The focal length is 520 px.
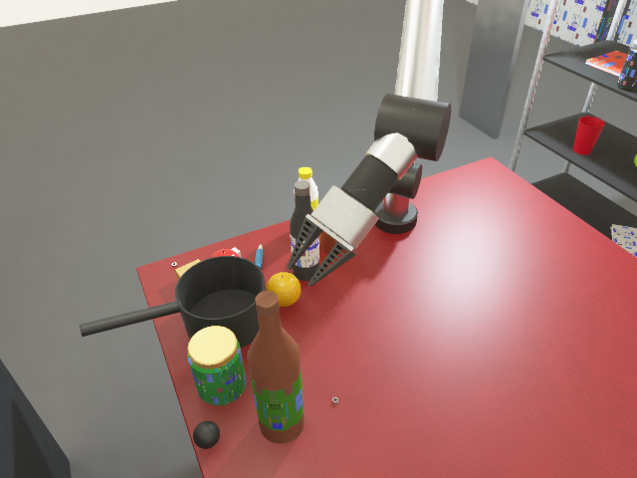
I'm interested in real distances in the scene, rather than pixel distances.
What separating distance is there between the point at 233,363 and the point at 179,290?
227 mm

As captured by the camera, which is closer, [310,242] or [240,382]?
[310,242]

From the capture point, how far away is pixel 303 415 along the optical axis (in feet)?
2.769

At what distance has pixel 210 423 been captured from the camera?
2.727ft

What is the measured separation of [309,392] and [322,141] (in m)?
2.048

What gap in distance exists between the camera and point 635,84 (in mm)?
1401

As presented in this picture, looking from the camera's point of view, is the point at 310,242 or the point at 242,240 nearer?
the point at 310,242

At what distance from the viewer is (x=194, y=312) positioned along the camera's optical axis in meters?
1.061

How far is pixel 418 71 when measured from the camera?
75.4cm

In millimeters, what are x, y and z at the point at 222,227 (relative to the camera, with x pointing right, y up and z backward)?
(-417, 50, -2258)

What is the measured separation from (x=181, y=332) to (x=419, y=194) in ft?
2.297

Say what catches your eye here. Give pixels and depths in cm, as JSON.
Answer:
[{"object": "bottle", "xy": [276, 374], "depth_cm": 72.4}, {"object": "jar", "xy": [217, 365], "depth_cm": 83.0}, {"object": "ball", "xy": [206, 434], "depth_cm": 81.7}]

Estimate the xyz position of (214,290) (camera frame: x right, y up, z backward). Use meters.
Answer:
(-0.220, -0.108, -1.099)

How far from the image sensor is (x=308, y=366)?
3.142ft

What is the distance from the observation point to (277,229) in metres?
1.266

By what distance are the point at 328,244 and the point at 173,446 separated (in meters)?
0.801

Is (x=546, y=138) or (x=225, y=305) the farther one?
(x=546, y=138)

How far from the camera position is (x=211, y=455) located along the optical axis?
0.832 meters
